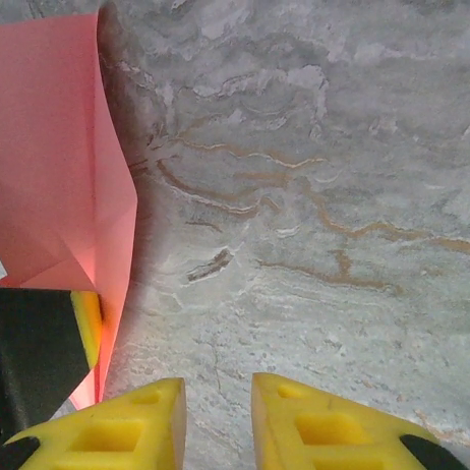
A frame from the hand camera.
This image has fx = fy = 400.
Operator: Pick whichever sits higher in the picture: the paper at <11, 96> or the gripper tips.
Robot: The paper at <11, 96>
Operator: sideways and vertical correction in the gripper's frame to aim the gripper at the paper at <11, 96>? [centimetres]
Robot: 9.5 centimetres left; 5.6 centimetres up
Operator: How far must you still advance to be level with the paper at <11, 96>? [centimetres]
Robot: Approx. 12.6 centimetres
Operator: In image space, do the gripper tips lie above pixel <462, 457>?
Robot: Yes
